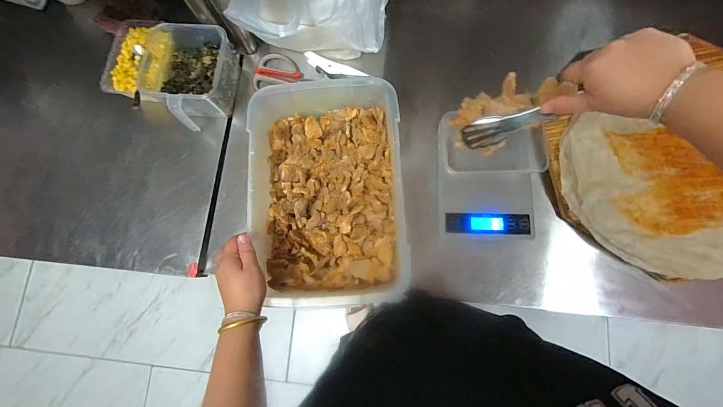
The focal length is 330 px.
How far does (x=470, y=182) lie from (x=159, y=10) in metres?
0.858

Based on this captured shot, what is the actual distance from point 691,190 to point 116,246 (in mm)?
1187

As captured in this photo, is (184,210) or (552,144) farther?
(184,210)

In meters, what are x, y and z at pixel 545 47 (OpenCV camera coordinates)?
(0.459, -0.390, 0.818)

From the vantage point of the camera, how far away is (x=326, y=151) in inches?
26.34

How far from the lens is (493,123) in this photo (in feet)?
1.487

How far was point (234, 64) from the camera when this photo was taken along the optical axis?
729 millimetres

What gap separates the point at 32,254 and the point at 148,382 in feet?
4.138

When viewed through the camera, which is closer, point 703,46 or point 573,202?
point 573,202

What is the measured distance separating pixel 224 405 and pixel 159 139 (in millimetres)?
647

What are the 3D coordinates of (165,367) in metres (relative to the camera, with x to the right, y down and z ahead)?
(-1.045, 0.874, 1.747)

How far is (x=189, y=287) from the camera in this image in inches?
73.73

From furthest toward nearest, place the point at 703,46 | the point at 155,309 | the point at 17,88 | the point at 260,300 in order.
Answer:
the point at 155,309 → the point at 17,88 → the point at 703,46 → the point at 260,300

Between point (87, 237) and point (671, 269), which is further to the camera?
point (87, 237)

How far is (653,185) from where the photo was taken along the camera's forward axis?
0.624 metres

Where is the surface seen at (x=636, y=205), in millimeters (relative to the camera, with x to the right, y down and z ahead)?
(519, 4, 619)

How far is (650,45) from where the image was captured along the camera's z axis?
0.342 m

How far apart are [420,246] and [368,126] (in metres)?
0.251

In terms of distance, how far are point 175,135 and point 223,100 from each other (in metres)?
0.172

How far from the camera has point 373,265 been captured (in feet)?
1.825

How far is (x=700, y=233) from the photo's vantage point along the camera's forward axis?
2.000 feet

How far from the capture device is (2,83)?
1031mm

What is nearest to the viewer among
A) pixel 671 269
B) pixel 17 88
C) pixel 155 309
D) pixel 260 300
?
pixel 260 300
